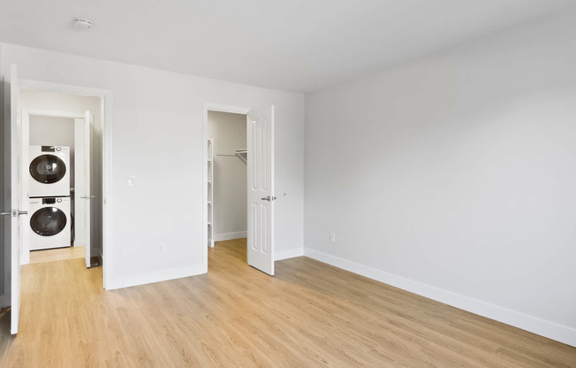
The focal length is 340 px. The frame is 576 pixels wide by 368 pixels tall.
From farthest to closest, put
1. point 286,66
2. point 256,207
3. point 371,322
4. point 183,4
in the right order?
point 256,207 → point 286,66 → point 371,322 → point 183,4

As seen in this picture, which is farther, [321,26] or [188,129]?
[188,129]

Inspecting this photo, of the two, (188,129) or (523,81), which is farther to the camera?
(188,129)

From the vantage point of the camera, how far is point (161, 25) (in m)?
2.72

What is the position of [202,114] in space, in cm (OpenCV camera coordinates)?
(-107, -87, 421)

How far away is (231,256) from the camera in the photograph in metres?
5.04

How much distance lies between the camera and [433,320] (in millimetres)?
2916

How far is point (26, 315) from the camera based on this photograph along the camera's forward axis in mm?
2959

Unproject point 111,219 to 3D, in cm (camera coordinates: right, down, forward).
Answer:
(-191, 39, 365)

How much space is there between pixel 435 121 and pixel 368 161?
0.95 meters

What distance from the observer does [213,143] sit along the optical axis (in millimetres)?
6102

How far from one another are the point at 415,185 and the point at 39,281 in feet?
14.4

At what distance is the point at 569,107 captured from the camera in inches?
98.4

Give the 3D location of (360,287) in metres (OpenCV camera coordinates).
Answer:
(0.80, 1.16, 3.75)

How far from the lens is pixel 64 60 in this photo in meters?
3.38

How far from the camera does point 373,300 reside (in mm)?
3385

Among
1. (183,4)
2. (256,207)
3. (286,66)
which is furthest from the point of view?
(256,207)

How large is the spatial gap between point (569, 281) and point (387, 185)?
6.00ft

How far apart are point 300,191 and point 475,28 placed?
121 inches

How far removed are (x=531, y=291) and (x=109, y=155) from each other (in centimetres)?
416

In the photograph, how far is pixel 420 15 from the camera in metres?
2.55

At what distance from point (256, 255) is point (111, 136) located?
2.25m

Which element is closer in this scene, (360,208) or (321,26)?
(321,26)
